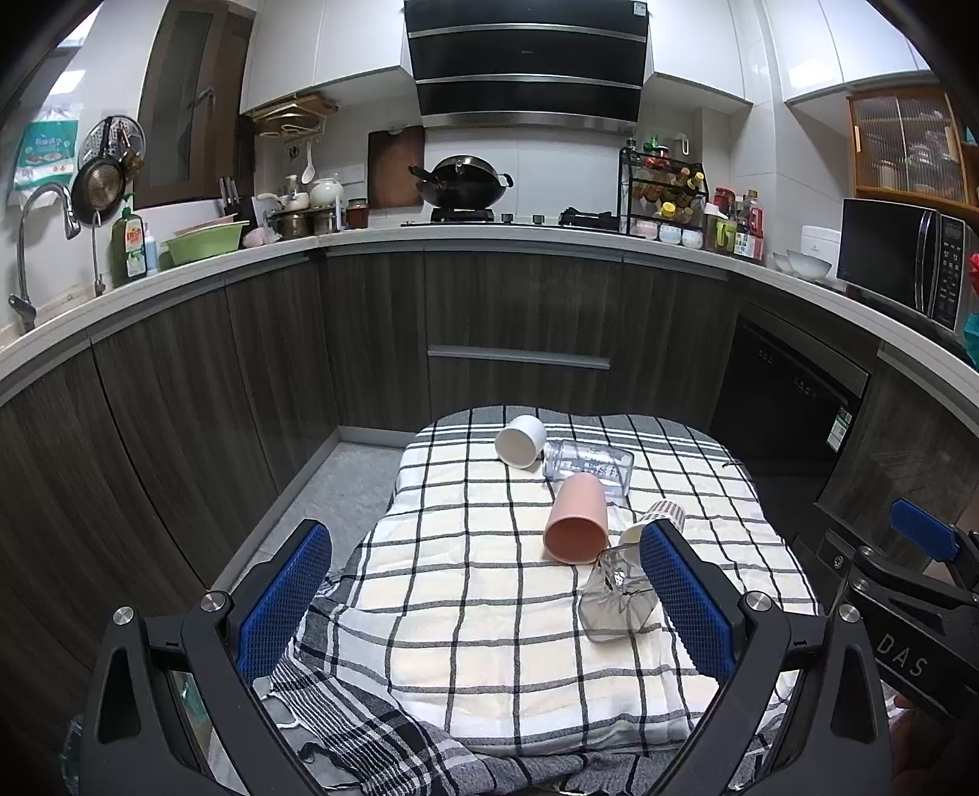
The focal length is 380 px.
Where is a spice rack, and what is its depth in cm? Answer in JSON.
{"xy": [664, 191], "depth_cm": 119.7}
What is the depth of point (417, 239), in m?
1.059
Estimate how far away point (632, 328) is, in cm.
110.3
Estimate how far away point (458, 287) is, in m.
1.122
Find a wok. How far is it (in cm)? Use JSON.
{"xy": [465, 180], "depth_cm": 109.6}
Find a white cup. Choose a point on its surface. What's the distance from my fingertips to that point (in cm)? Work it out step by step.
Where the fingertips would meet: pixel (485, 513), depth ≈ 13.1 cm
White cup: pixel (521, 440), depth ≈ 56.4 cm
Ahead = object depth - fingertip depth = 56.4 - 13.1 = 43.3 cm
Right of the fingertips ≈ 5.3 cm
Down from the fingertips ≈ 0.2 cm
Total distance = √(ahead² + right² + down²) = √(43.3² + 5.3² + 0.2²) = 43.6 cm
